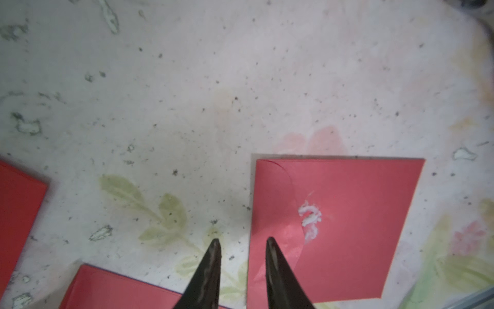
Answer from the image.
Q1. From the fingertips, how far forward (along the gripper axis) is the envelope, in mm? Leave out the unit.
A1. 20

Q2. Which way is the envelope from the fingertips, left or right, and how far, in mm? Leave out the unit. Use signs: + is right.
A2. +71

